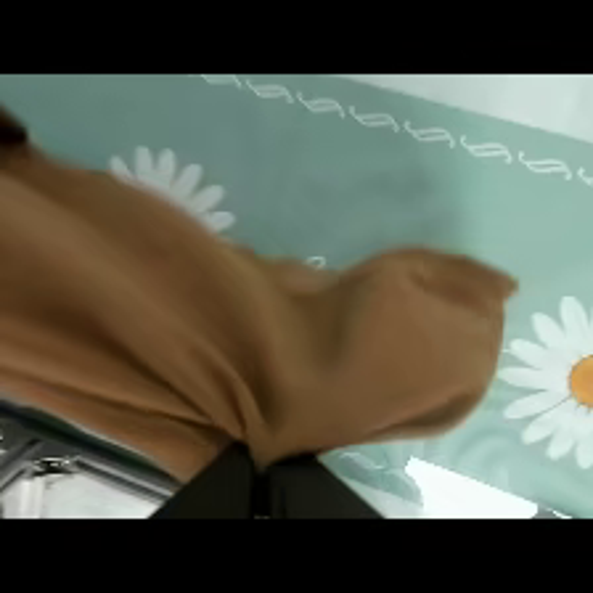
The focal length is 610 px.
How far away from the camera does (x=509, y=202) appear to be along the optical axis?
1.294 feet

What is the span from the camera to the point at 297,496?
145 mm

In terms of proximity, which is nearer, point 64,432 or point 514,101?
point 514,101

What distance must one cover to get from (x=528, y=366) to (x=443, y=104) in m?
0.18

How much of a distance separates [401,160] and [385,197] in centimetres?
2.6

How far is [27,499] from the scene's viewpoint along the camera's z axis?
0.55 meters

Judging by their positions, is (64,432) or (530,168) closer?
(530,168)

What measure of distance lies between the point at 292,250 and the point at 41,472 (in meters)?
0.30

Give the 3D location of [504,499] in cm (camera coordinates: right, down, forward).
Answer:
(18.6, 12.8, 45.8)

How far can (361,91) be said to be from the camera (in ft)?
1.31

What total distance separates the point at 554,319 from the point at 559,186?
0.09 m

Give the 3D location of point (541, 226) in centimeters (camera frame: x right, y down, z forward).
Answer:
(18.4, -6.7, 39.3)

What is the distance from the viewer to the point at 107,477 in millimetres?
535

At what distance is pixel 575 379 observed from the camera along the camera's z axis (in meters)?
0.42

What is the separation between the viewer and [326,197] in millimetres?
420

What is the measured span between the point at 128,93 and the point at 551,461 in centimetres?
40.1

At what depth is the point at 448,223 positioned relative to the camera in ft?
1.33

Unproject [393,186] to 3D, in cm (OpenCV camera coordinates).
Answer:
(9.1, -9.6, 40.8)

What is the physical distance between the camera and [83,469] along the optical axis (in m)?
0.54

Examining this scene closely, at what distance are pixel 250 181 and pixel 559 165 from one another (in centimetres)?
20.1
